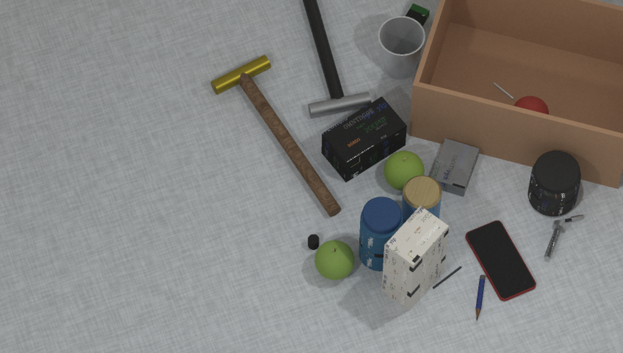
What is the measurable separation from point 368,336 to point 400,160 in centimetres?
31.7

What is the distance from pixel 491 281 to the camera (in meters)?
3.967

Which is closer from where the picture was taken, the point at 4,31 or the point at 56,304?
the point at 56,304

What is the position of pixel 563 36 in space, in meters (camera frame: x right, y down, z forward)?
(0.453, -0.251, 4.166)

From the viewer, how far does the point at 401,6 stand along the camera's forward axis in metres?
4.253

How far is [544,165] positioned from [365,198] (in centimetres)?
32.0

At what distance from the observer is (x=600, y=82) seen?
13.681 ft

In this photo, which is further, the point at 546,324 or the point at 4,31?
the point at 4,31

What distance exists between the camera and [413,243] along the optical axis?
150.50 inches

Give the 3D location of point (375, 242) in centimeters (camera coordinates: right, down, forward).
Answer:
(10.6, 11.0, 389.0)

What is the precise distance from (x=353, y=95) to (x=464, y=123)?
224mm

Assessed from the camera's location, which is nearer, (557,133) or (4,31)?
(557,133)

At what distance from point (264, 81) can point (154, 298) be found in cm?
47.2

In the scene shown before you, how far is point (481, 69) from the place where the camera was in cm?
418.3

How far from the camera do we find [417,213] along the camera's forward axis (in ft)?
12.630

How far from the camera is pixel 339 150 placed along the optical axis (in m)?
4.022

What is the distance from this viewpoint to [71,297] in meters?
3.959
